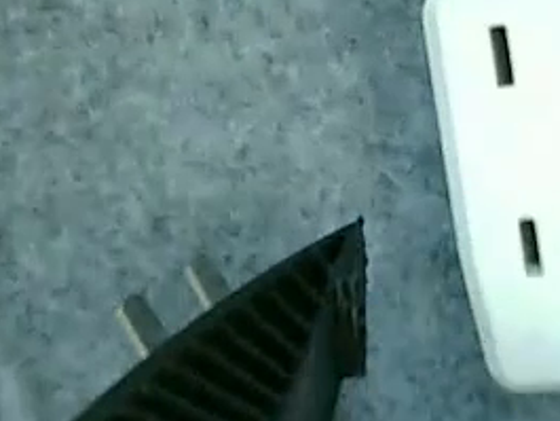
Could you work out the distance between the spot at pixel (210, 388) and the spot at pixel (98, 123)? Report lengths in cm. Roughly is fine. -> That's roughly 6 centimetres.
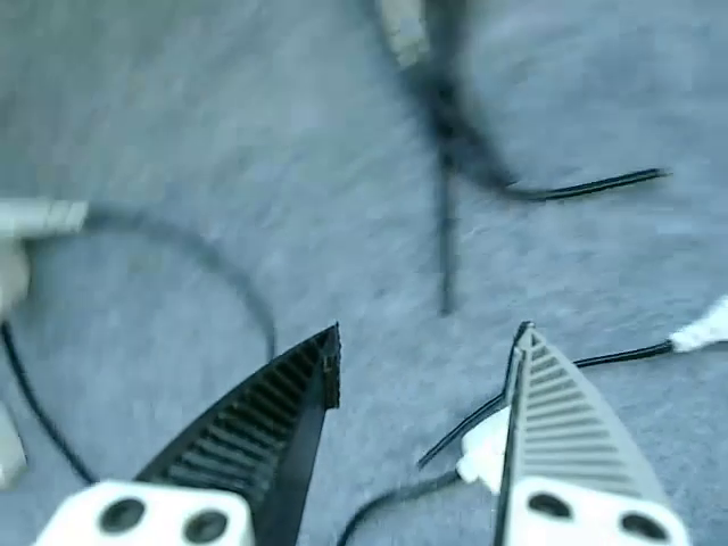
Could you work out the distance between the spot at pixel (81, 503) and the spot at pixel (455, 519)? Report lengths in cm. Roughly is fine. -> That's roughly 23 centimetres.
